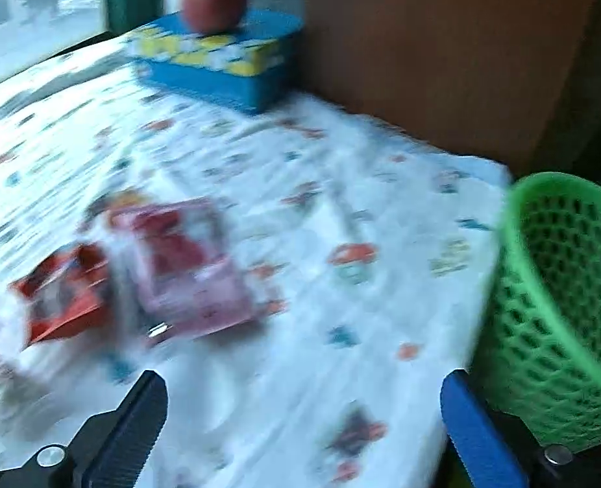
Weighing the point at (1, 58) against the point at (30, 292) for camera distance, the nearer is the point at (30, 292).
Weighing the point at (465, 89) against the point at (134, 56) for camera distance, the nearer is the point at (465, 89).
Weighing the point at (21, 409) against the point at (16, 220) for camera distance, the nearer is the point at (21, 409).
